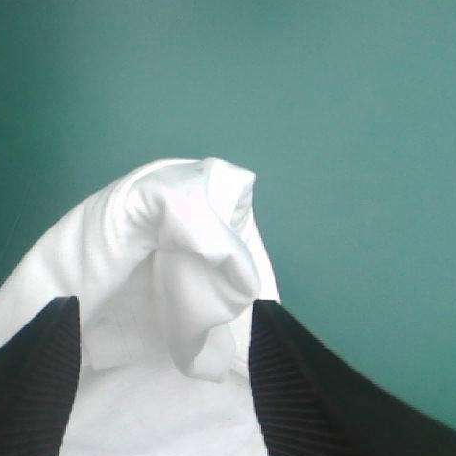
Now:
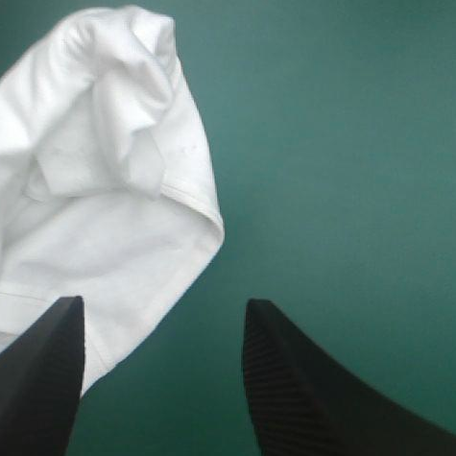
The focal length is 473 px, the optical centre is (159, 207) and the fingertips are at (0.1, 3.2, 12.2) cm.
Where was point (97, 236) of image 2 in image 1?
[143, 409]
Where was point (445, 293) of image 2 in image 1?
out of view
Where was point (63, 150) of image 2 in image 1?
[111, 318]
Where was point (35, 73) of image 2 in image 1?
[84, 239]
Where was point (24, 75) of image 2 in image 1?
[70, 238]
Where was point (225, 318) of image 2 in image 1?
out of view
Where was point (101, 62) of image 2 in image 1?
[171, 243]
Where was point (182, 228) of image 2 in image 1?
[246, 401]
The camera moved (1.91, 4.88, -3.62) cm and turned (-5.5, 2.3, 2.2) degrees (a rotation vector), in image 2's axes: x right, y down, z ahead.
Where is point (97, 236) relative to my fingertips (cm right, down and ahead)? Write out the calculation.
In image 1: (143, 409)
Lens distortion: small
Without the rotation = (143, 409) rotated by (5.5, -2.3, -2.2) degrees = (132, 358)
Disparity in y = 358 - 236 = 122 px
Pixels from centre = 358 - 207 = 151 px
Depth = (focal length · move down - pixels from centre · move ahead) / disparity = (473 · 4.88 - 151 · (-3.62)) / 122 = (2308.24 - (-546.62)) / 122 = 2854.86 / 122 = 23.4 cm
Right of the camera = (x - centre x) · depth / focal length = (97 - 159) · 23.4 / 473 = -3.1 cm
Down from the camera = (y - centre y) · depth / focal length = (236 - 207) · 23.4 / 473 = 1.4 cm
Offset = (right, down, depth) - fingertips = (-3.1, 1.4, 23.4) - (0.1, 3.2, 12.2) = (-3.2, -1.8, 11.2) cm
Between the fingers? no
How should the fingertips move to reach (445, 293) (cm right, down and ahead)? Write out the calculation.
In image 1: out of view, so can't triangulate
Estimated depth ≈ 24.7 cm
Right of the camera ≈ 14.8 cm
Down from the camera ≈ 4.4 cm
Offset = (right, down, depth) - fingertips = (14.8, 4.4, 24.7) - (0.1, 3.2, 12.2) = (14.7, 1.2, 12.5) cm
Between the fingers? no
